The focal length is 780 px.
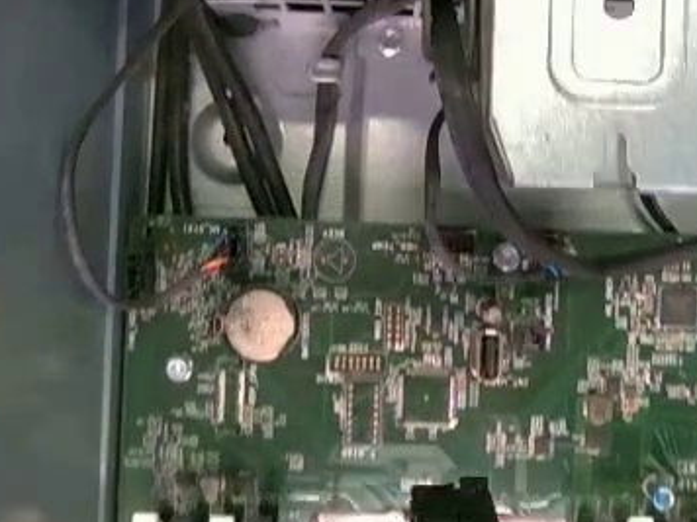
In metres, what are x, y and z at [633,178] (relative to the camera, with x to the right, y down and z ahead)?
(0.054, -0.016, 0.144)

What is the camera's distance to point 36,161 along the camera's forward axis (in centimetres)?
17.6

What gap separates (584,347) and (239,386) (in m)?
0.10

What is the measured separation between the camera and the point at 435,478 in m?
0.23

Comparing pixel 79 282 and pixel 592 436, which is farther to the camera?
pixel 592 436

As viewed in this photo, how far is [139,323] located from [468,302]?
96 millimetres

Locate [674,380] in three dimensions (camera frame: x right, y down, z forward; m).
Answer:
(0.097, 0.035, 0.227)

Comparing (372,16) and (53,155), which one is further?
(372,16)

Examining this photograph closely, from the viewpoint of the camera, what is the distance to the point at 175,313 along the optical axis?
0.23 meters

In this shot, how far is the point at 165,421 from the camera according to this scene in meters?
0.23

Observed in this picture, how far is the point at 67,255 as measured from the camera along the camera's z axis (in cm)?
19.7

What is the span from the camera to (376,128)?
240 millimetres

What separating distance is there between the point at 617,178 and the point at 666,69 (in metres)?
0.02

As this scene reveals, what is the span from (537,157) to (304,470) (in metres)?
0.13

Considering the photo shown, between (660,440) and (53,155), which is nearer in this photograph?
(53,155)

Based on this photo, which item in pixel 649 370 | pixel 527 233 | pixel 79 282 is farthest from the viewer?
pixel 649 370

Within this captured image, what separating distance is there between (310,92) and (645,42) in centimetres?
12.3

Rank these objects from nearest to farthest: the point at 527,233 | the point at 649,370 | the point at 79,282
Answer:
the point at 527,233 < the point at 79,282 < the point at 649,370

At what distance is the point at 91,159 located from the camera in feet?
0.68

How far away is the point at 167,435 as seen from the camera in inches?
9.26

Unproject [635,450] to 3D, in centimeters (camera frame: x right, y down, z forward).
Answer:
(8.5, 5.6, 22.8)

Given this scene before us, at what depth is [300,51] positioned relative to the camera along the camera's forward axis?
0.796 ft
